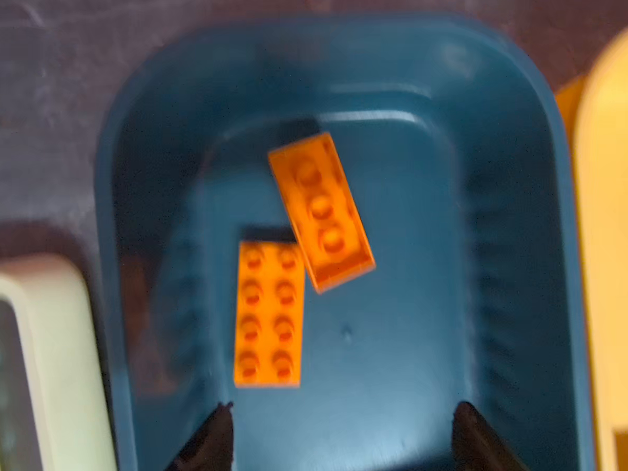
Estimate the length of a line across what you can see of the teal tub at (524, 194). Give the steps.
Physical size: about 16.4 cm
Edge pixels: (102, 298), (579, 269)
Size in the image = sqrt((579 - 102)^2 + (298 - 269)^2) = 478 px
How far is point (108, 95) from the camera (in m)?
0.173
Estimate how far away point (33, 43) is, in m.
0.170
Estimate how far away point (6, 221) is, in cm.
16.8
